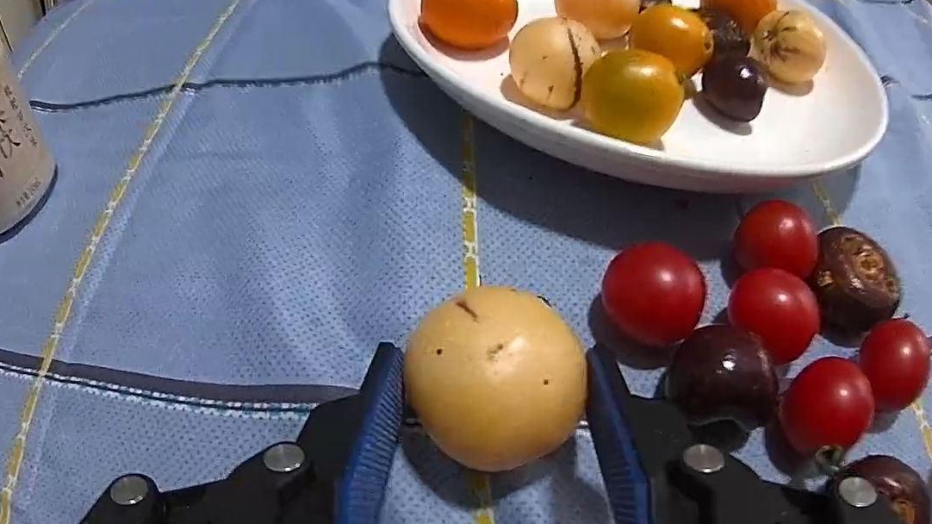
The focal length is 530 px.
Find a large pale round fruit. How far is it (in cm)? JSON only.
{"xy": [492, 361], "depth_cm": 10.6}
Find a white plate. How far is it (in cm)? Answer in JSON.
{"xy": [827, 127], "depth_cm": 21.9}
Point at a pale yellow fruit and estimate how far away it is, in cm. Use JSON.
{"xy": [554, 50], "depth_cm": 19.7}
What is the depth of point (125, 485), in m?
0.064
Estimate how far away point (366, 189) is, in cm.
19.5
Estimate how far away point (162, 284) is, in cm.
16.2
